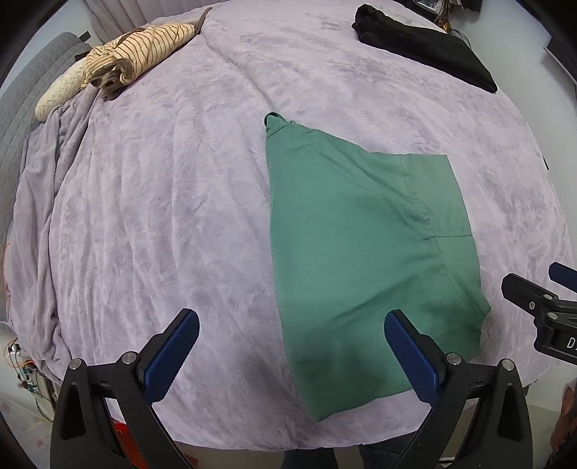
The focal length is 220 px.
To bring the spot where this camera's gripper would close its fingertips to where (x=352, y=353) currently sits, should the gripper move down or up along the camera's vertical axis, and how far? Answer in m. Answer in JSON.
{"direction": "down", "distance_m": 0.089}

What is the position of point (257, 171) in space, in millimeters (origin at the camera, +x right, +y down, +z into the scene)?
(-49, -109, 312)

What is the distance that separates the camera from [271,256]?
28.1 cm

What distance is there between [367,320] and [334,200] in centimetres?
15.3

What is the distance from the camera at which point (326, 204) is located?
27.7cm

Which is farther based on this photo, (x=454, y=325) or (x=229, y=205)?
(x=229, y=205)

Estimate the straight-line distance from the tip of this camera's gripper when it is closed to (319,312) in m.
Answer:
0.13

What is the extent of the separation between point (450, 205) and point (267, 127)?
1.000 ft

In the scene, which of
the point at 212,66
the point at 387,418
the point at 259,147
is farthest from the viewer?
the point at 212,66

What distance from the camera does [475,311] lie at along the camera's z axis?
216 mm

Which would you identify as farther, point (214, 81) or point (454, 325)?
point (214, 81)

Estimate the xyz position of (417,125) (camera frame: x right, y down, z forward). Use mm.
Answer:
(219, -209, 299)

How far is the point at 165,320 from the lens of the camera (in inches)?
10.31

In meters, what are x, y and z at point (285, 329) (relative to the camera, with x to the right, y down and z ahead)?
(-0.007, 0.097, 0.246)

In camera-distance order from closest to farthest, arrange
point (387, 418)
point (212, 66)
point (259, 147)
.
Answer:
point (387, 418) < point (259, 147) < point (212, 66)

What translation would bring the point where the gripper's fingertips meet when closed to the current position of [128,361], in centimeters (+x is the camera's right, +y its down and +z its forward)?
(-6.1, 0.9, -7.2)

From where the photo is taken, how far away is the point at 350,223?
0.882 feet

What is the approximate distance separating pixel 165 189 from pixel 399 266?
1.197 ft

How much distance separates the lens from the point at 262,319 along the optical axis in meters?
0.26

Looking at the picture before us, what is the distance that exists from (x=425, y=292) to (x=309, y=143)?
0.836ft

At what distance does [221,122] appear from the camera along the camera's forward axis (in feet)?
1.08

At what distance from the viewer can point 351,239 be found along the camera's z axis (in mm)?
263

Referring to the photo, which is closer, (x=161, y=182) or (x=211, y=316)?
(x=211, y=316)

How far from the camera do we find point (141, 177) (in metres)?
0.33

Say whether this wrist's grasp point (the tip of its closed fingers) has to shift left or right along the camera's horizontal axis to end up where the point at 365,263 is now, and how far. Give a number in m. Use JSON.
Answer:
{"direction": "right", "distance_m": 0.087}

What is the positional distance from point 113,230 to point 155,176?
12.5 cm

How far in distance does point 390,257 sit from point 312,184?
5.37 inches
